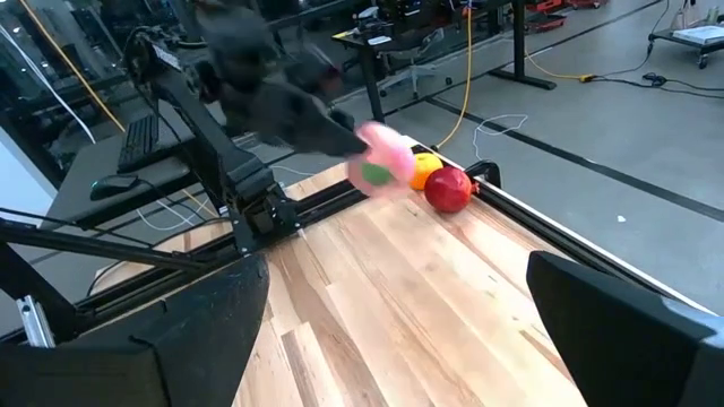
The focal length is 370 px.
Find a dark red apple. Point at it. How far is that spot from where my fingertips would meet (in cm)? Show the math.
Where the fingertips would meet: pixel (405, 265), depth ≈ 10.9 cm
Dark red apple: pixel (448, 185), depth ≈ 62.5 cm
Forward = object depth − fingertip depth = 62.5 − 10.9 = 51.6 cm
Right of the fingertips ≈ 12.4 cm
Down from the fingertips ≈ -4.7 cm
Distance = √(forward² + right² + down²) = √(51.6² + 12.4² + (-4.7)²) = 53.3 cm
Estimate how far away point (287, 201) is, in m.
0.740
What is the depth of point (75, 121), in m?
3.009
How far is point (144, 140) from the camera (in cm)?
110.3
